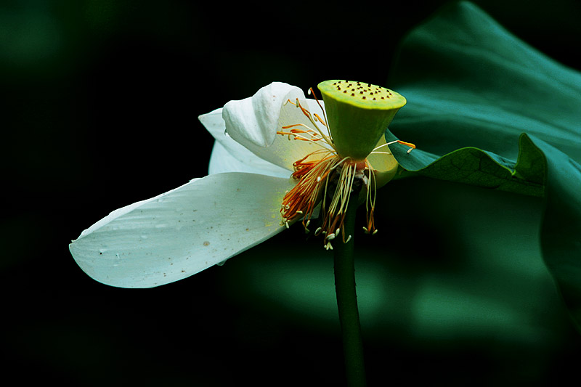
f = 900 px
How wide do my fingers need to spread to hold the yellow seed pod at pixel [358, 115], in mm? roughly 35 mm
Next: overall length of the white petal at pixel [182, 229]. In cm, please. roughly 10.4 cm
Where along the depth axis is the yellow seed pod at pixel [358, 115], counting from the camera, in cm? roughly 39.9 cm
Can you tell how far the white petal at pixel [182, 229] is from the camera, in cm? roughly 41.7 cm
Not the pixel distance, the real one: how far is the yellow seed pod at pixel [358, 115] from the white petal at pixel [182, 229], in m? roughly 0.097 m
